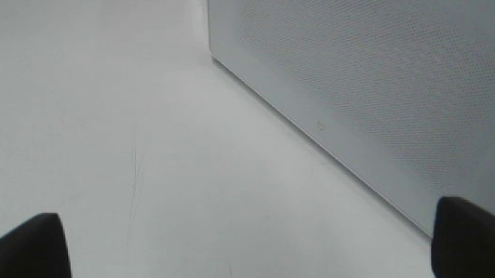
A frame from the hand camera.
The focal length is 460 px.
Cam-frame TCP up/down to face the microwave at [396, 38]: Up
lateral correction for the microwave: 103 mm to the right
